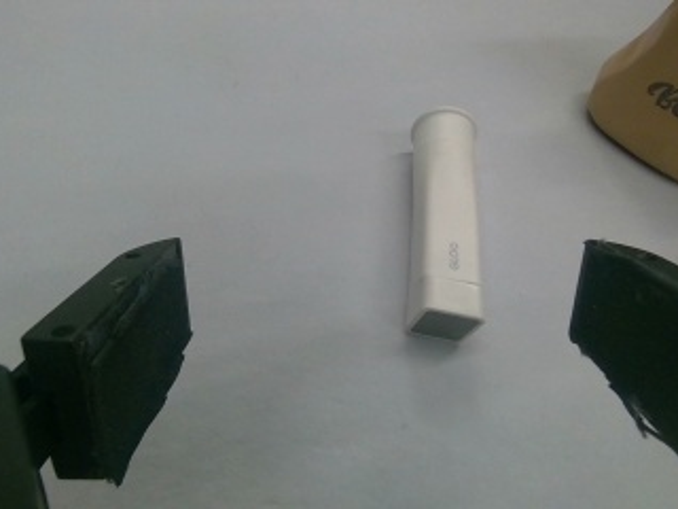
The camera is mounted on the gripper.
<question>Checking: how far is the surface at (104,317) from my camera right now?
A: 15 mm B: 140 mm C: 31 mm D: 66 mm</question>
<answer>D</answer>
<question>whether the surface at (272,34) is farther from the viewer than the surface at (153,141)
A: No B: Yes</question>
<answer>B</answer>
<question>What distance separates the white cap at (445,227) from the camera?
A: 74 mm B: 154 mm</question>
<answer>B</answer>
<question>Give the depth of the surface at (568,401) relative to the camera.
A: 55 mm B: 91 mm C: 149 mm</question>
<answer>C</answer>
